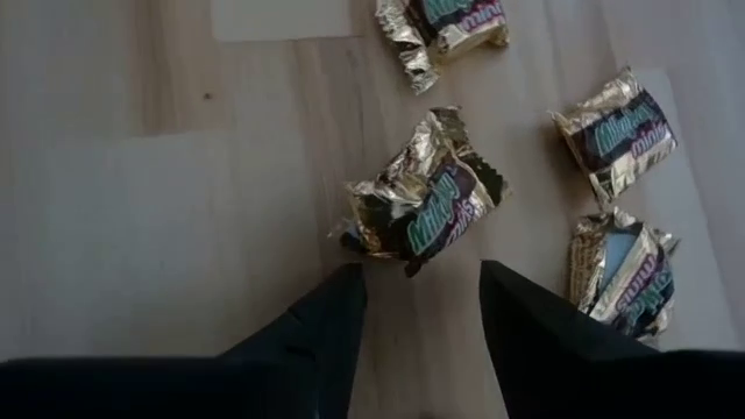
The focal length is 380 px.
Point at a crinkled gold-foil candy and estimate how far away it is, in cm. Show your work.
Position in the image: (617, 132)
Opposite edges: (593, 97), (642, 174)
Size in the image = sqrt((642 - 593)**2 + (174 - 97)**2) = 91 px
Actual size ~ 3.0 cm
Distance from the camera = focal length * actual size / size in the image = 380 * 3.0 / 91 = 12.5 cm
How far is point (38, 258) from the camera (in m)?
0.094
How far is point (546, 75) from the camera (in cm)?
13.1
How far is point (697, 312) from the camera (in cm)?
13.2
